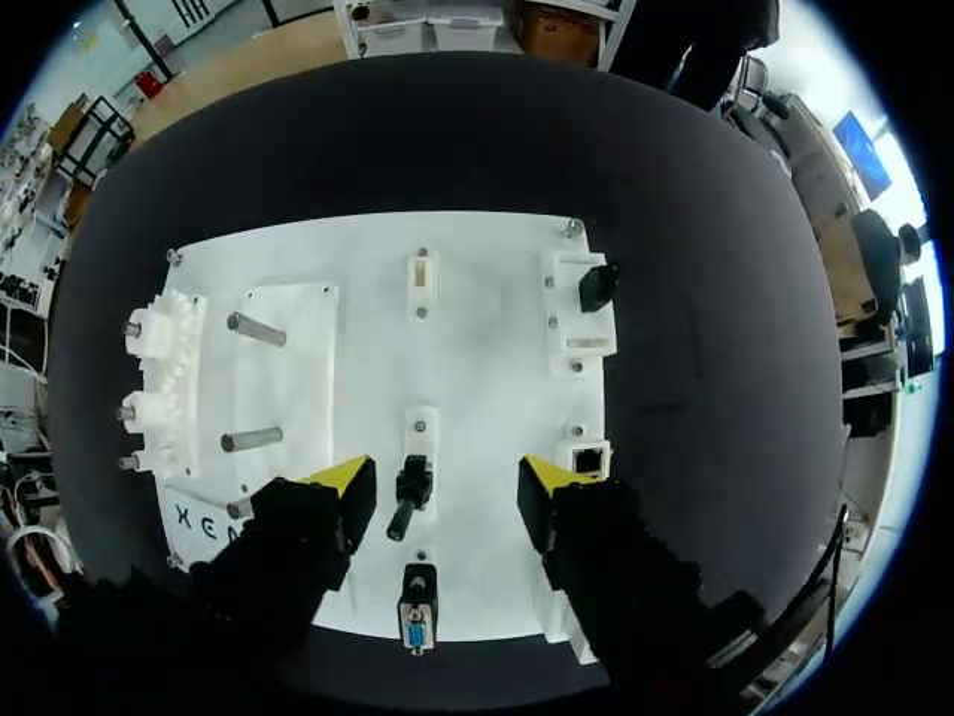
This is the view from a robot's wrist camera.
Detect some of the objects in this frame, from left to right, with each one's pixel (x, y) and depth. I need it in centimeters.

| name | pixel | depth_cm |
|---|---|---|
| metal peg | [236, 442] | 9.9 |
| metal peg | [237, 322] | 10.5 |
| metal peg | [240, 509] | 9.4 |
| white assembly board | [325, 343] | 14.8 |
| black toggle switch | [598, 287] | 11.6 |

